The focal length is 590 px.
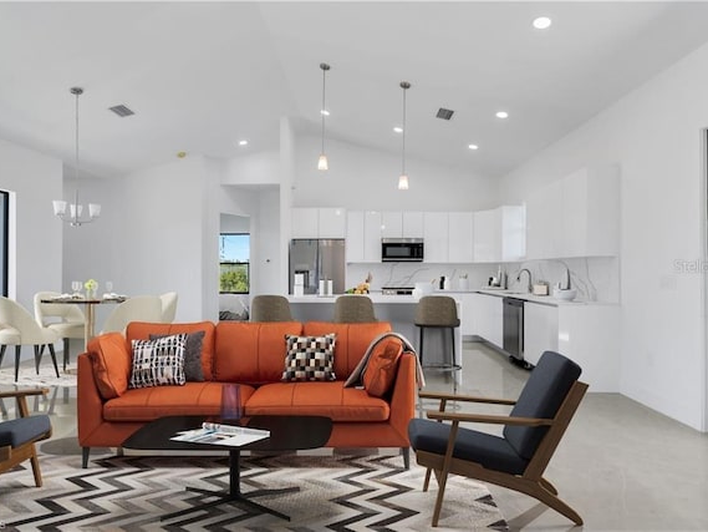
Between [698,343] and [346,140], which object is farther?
[346,140]

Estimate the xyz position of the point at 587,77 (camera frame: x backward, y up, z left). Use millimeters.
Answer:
(-5352, 1707, -2125)

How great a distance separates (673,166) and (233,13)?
166 inches

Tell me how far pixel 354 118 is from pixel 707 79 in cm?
510

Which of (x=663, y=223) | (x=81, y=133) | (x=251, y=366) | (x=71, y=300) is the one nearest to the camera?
(x=251, y=366)

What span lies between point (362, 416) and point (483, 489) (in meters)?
0.80

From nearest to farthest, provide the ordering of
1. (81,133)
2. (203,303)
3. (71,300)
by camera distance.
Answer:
(71,300), (81,133), (203,303)

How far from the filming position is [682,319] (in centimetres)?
470

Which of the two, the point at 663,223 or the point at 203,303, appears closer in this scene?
the point at 663,223

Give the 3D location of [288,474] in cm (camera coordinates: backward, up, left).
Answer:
(-344, -122, 39)

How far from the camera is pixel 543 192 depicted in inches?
282

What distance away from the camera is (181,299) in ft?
32.1

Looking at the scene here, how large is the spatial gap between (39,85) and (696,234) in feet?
20.4

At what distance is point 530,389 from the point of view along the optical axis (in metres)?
3.09

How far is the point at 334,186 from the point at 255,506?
772 cm

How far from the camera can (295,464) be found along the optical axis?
361 cm

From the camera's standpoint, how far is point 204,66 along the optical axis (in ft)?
22.0

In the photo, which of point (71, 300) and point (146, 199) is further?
point (146, 199)

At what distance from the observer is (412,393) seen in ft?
11.9

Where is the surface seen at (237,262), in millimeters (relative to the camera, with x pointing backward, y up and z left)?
(-11475, 73, 2291)

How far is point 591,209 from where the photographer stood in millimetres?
5870

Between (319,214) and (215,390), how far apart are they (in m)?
5.87

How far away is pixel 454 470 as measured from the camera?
112 inches
